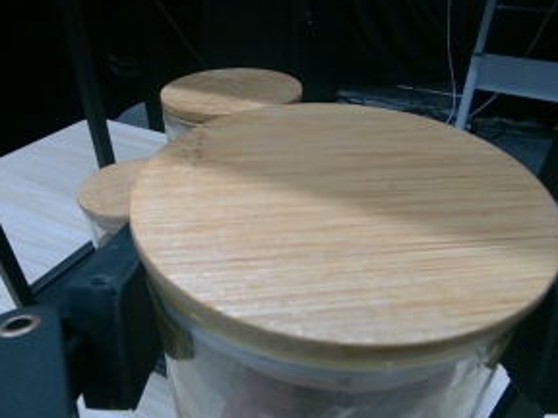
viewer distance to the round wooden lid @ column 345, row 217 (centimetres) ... 6.8
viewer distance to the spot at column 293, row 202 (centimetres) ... 7.2
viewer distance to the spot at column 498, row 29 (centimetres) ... 166.8
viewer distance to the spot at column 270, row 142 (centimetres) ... 8.8
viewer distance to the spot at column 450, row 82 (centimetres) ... 195.3
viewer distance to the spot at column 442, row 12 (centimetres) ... 179.7
